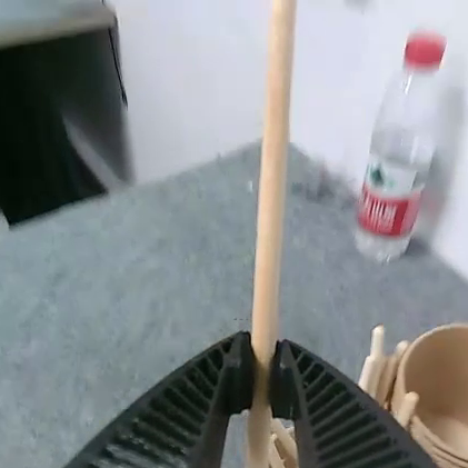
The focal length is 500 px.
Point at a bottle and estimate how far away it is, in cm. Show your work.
Location: (405, 136)
Opposite edges: (380, 260), (426, 33)
Size in the image = sqrt((426 - 380)**2 + (260 - 33)**2) = 232 px
Actual size ~ 23.4 cm
Distance from the camera = focal length * actual size / size in the image = 500 * 23.4 / 232 = 50.4 cm
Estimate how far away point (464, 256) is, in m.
0.538
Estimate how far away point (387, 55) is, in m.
0.517
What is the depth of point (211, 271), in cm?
56.0
